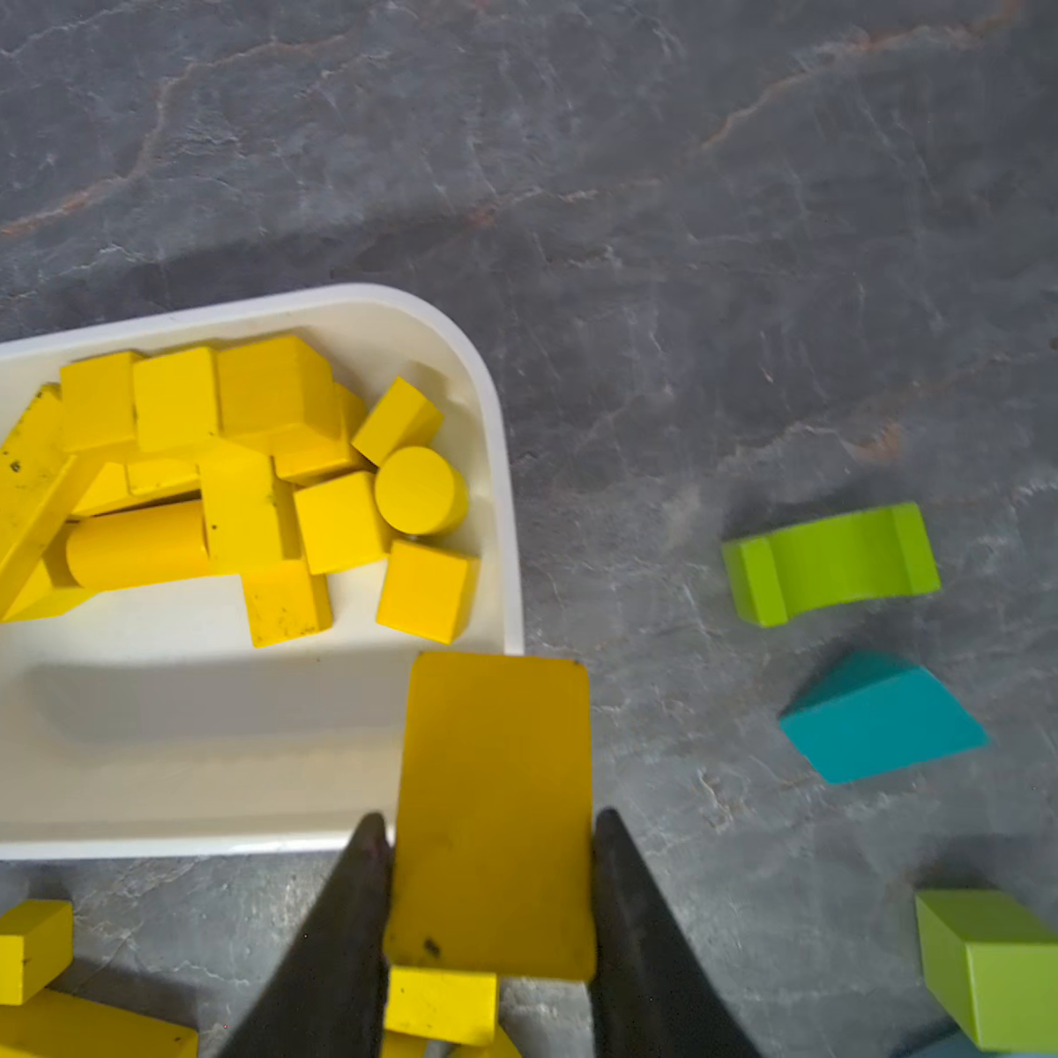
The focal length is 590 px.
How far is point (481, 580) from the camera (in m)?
0.24
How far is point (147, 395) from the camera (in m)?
0.20
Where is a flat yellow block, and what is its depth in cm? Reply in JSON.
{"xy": [495, 733], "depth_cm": 9.2}
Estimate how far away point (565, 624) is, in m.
0.24
